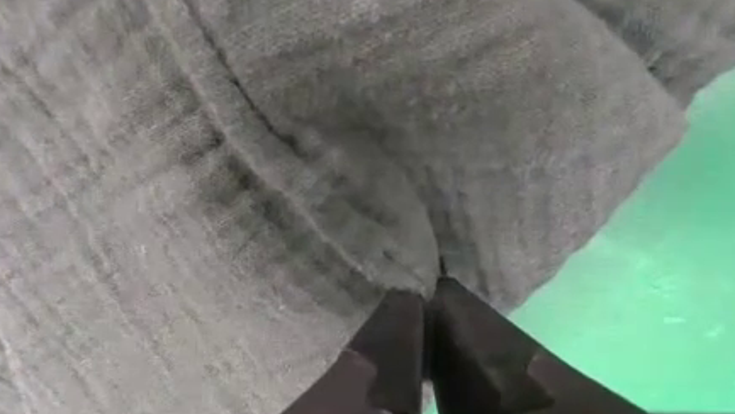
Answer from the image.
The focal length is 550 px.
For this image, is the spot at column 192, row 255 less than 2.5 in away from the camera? No.
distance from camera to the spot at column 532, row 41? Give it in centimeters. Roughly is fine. The z-distance from the camera to the spot at column 532, row 41 is 10 cm.
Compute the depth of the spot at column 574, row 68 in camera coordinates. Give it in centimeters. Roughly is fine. From the lens, the spot at column 574, row 68 is about 10 cm away.
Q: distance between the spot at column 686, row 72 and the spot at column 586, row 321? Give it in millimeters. In the real scene, the spot at column 686, row 72 and the spot at column 586, row 321 are separated by 64 mm, point to point.
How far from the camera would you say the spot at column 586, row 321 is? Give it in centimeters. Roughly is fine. In this image, the depth of the spot at column 586, row 321 is roughly 14 cm.
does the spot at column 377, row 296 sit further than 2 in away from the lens Yes.
